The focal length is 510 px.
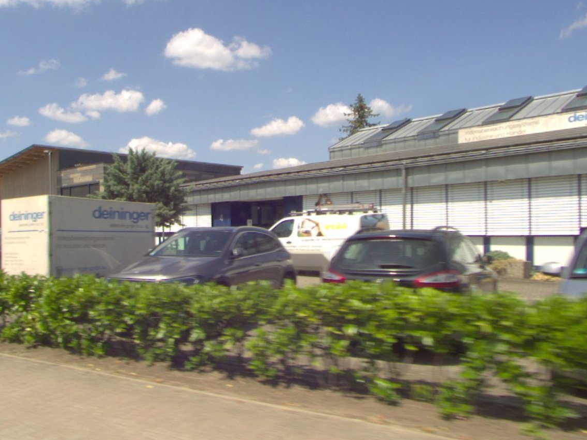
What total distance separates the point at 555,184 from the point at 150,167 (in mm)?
13413

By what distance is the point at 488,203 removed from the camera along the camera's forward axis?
15.2 meters

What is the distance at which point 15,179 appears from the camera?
161ft

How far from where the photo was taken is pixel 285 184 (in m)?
19.9

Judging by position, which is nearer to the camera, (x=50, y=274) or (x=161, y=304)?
(x=161, y=304)

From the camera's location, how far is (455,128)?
24.2 m

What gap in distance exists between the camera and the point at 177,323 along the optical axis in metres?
5.20

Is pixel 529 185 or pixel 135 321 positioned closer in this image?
pixel 135 321

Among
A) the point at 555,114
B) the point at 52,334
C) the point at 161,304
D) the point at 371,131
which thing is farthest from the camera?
the point at 371,131

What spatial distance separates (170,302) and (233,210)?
57.7 feet

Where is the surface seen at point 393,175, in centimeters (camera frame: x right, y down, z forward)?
(313, -134, 1679)

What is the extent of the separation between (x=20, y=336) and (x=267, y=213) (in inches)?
707

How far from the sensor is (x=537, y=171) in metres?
14.1

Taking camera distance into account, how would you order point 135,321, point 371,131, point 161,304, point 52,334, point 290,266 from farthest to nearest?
point 371,131, point 290,266, point 52,334, point 135,321, point 161,304

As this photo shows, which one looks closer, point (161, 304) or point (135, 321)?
point (161, 304)

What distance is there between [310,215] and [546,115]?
11631 millimetres

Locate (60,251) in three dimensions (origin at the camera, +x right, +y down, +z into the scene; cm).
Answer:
(-394, 50, 820)

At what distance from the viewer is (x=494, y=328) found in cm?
401

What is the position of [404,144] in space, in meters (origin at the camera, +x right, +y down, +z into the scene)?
(5.32, -3.53, 25.82)

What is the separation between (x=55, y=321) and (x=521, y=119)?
2092cm

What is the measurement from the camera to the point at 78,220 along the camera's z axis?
8.57 m

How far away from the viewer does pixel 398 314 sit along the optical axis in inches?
170

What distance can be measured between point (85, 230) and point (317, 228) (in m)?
8.17
